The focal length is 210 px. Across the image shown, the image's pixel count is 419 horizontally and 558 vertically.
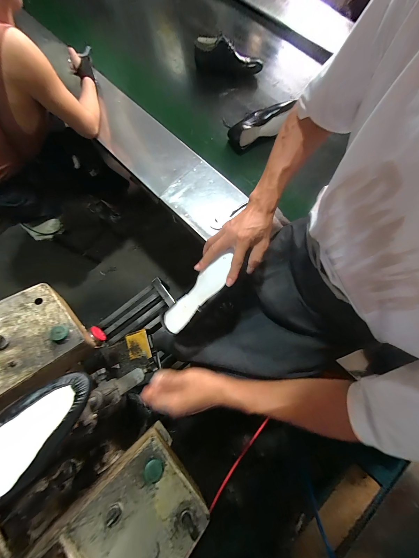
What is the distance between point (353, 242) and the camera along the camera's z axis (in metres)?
0.314

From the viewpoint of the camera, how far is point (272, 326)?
1.695ft

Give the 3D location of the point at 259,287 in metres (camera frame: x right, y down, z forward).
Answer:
(0.125, 0.021, 0.527)

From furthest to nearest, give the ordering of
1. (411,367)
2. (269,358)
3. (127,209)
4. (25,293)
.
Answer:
(127,209) → (25,293) → (269,358) → (411,367)

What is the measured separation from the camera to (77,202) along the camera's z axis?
41.17 inches

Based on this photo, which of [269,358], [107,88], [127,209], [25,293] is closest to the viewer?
[269,358]

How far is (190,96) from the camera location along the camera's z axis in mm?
1019

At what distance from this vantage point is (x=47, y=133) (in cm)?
74.8

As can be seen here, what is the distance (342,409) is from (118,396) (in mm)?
519

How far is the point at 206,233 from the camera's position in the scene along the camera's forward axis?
28.00 inches

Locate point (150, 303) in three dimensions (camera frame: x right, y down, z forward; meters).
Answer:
(-0.317, 0.129, 1.119)

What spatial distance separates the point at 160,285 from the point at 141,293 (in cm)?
11.5

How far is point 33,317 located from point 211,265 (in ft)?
1.748

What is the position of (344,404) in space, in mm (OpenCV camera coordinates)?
(214, 200, 333)

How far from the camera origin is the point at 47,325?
0.585 metres

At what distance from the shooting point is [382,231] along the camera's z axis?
0.260 metres

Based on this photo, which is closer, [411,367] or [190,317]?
[411,367]

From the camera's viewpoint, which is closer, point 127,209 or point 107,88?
point 107,88

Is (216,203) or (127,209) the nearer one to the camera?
(216,203)

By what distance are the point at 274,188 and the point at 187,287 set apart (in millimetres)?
995

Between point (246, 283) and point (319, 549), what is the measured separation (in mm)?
723

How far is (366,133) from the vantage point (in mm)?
240

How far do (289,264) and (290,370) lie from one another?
0.808 ft
